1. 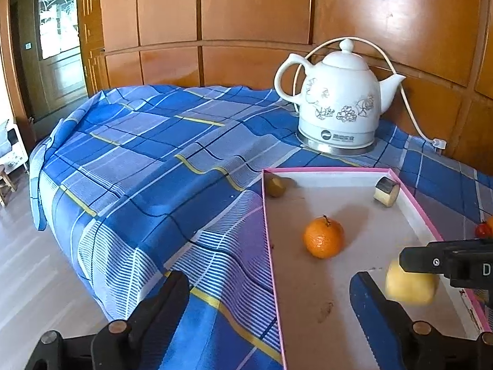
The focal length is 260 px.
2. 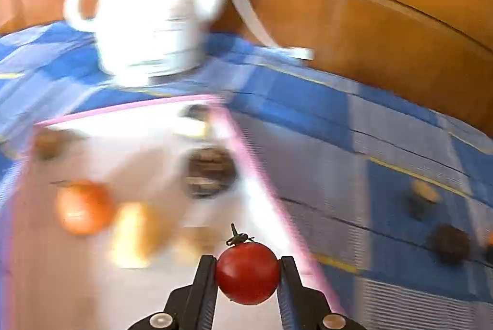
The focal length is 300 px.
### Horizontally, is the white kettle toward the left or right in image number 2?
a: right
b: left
b: left

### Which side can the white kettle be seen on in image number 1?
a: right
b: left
a: right

